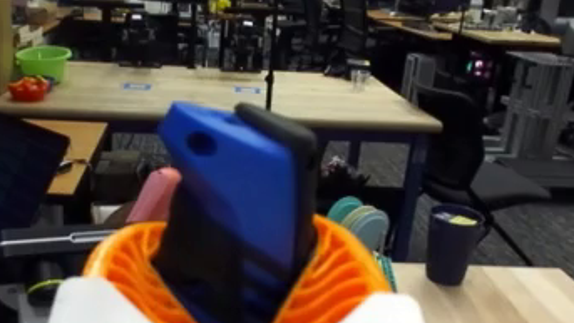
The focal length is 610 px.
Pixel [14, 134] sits 88.0 cm from the camera.
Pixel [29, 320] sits 25.6 cm from the camera.
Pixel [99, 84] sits 231.8 cm from the camera.
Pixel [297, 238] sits 13.5 cm from the camera.
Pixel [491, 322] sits 82.0 cm from the camera.
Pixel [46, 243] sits 26.6 cm from the camera.
